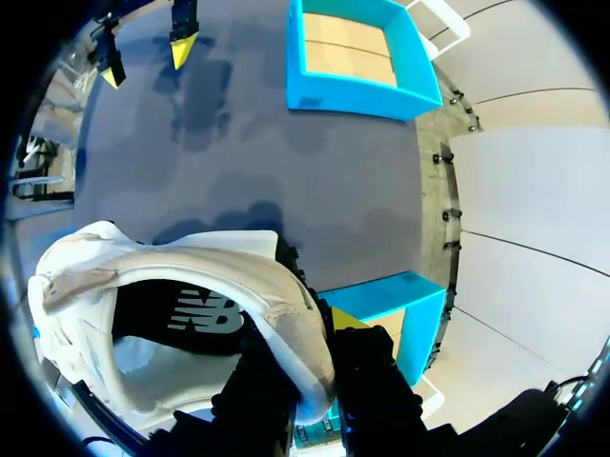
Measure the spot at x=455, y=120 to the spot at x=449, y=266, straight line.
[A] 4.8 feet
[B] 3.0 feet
[A] 4.8 feet
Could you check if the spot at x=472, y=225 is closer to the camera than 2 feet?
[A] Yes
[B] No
[B] No
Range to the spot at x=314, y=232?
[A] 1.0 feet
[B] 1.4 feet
[B] 1.4 feet
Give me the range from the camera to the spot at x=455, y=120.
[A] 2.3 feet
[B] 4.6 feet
[B] 4.6 feet
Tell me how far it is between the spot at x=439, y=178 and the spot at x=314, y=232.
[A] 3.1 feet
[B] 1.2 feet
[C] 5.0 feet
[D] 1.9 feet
[C] 5.0 feet
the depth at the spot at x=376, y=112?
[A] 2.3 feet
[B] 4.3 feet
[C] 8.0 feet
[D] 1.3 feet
[D] 1.3 feet
